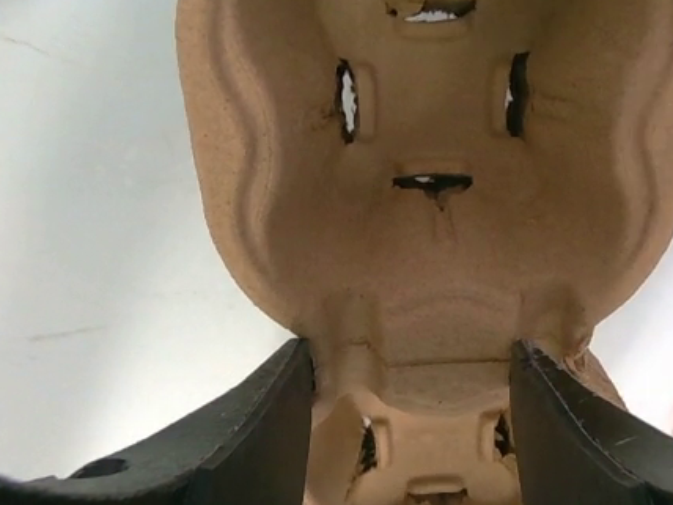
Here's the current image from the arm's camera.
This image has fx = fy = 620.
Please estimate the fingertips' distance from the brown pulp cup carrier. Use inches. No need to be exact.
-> 3 inches
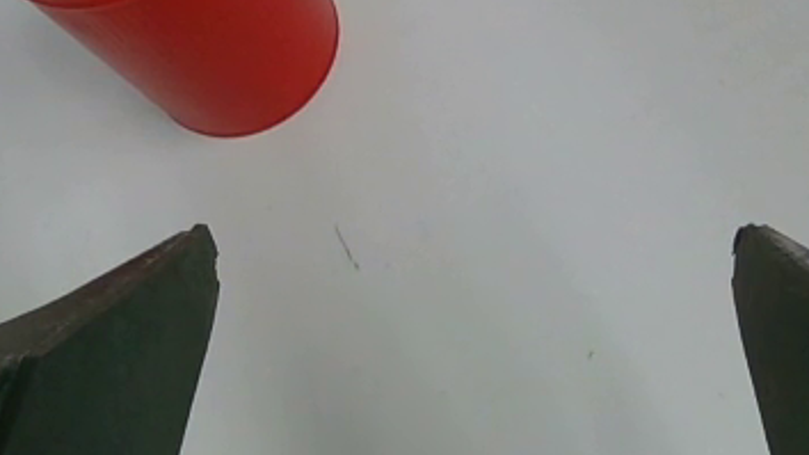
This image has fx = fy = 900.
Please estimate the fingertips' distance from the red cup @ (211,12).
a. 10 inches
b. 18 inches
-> a
